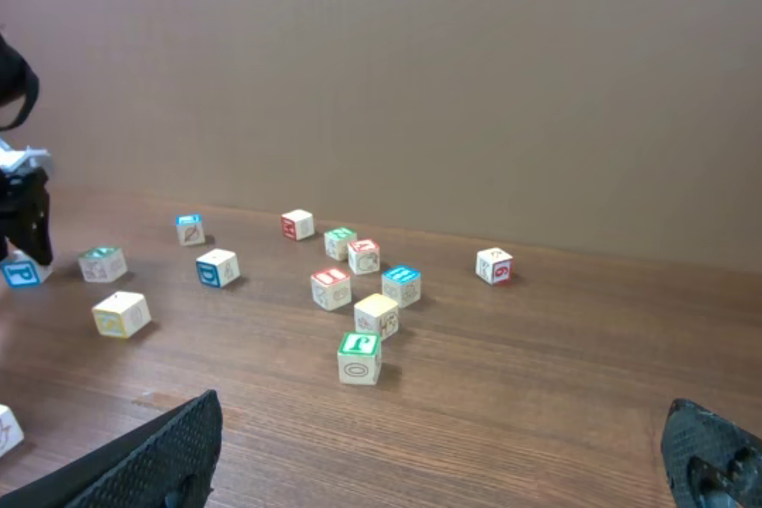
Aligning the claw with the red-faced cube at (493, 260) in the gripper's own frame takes 54 mm right and 151 mm down.
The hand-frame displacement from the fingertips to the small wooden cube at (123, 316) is 285 mm left, 148 mm down and 269 mm forward.
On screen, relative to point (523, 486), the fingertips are higher.
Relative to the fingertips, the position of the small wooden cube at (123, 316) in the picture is higher.
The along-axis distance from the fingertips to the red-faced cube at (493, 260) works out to 395 mm.
